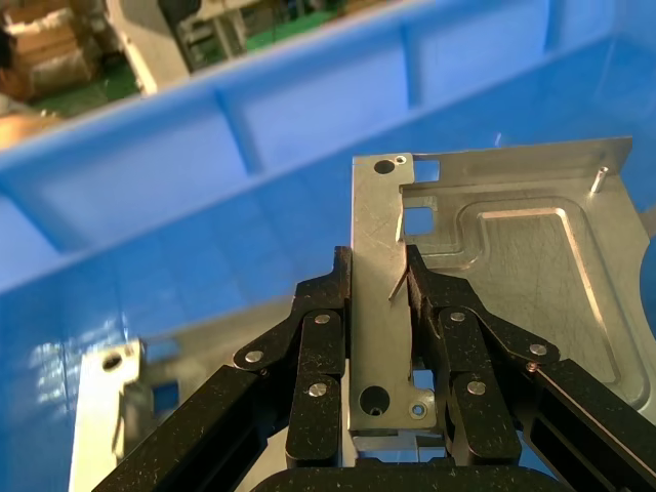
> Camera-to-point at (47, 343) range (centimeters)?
28.4 centimeters.
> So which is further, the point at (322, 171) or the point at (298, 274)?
The point at (322, 171).
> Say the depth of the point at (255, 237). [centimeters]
31.2 centimeters.
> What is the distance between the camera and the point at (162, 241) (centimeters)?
32.6 centimeters.
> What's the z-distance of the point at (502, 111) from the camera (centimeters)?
33.9 centimeters.
